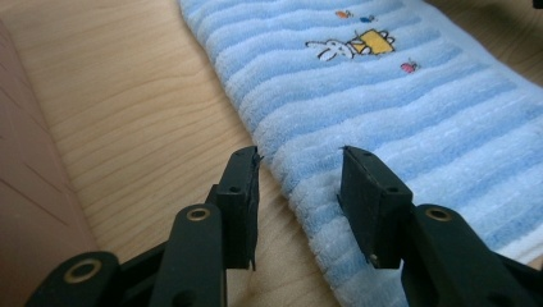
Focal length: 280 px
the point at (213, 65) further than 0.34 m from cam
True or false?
false

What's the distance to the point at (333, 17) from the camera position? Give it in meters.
0.187 m

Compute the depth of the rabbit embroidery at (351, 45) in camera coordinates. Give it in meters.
0.173 m

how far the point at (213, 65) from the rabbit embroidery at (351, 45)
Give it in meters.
0.087 m

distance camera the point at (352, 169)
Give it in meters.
0.089 m

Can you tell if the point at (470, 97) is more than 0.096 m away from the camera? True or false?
true

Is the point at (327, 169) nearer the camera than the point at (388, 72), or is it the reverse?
the point at (327, 169)

